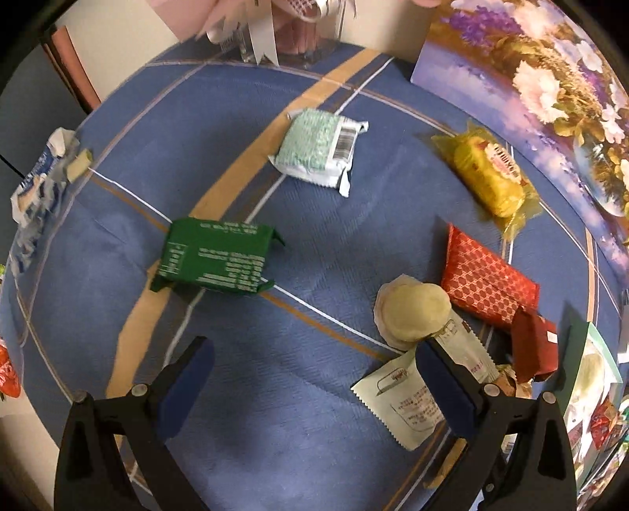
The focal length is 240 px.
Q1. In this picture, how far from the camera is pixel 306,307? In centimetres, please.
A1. 14.9

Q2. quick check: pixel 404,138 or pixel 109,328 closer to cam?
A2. pixel 109,328

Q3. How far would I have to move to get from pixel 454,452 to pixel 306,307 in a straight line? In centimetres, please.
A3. 15.5

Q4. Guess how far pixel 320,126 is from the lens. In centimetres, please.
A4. 15.7

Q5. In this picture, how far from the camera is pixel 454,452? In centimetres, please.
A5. 11.3

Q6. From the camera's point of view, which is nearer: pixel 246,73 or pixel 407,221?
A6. pixel 407,221

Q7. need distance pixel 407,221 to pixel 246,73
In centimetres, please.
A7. 26.5

